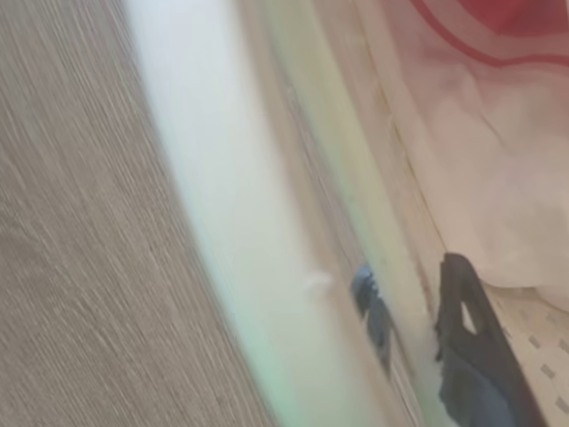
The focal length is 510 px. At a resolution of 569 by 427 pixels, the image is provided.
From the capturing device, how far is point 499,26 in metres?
0.124

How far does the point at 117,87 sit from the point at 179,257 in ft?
0.357

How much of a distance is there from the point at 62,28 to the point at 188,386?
23.5 cm

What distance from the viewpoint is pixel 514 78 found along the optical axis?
0.424ft

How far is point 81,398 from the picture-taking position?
0.385m

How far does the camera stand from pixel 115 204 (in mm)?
353

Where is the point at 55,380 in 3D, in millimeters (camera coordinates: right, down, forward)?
(-146, 110, 386)

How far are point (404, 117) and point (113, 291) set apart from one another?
27.1 centimetres

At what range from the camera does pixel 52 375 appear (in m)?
0.386

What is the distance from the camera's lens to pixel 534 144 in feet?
0.423

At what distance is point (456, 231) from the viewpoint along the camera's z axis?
146mm

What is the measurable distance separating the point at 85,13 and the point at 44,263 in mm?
157

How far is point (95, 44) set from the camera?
1.101 ft

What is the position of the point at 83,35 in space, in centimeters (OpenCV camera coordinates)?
(-11.5, -10.5, 33.7)

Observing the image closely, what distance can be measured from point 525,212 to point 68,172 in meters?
0.296

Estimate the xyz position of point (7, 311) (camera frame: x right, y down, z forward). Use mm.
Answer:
(-172, 63, 382)

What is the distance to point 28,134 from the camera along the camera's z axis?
0.356 m
